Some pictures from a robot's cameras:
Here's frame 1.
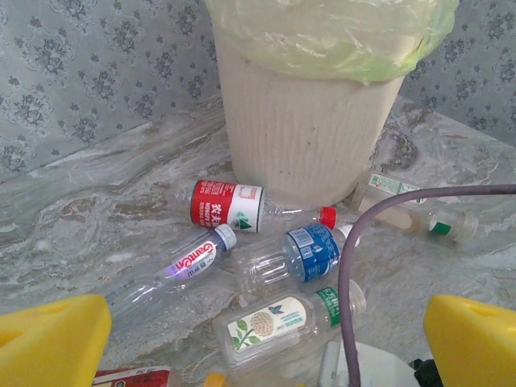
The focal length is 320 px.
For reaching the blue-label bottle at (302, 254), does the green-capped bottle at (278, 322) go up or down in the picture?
Up
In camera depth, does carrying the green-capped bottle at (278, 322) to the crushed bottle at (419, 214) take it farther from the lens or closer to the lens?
Farther
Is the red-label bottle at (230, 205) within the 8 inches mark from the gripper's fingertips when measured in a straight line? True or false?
False
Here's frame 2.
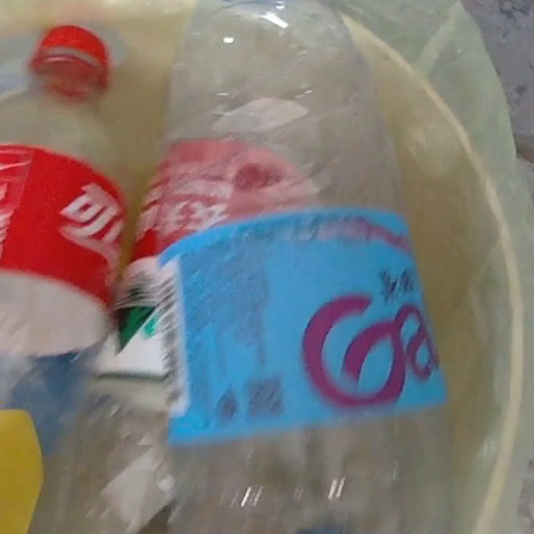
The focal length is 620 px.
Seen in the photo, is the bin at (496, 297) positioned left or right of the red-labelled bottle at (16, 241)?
Right
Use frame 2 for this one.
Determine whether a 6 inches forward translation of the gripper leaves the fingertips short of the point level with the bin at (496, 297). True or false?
False
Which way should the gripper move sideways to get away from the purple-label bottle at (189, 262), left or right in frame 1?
Right
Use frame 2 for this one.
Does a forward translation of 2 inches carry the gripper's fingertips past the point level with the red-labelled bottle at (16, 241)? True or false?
False
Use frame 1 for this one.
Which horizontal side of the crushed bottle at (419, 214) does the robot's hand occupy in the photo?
Left
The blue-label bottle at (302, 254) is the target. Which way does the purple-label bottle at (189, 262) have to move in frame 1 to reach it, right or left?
Right
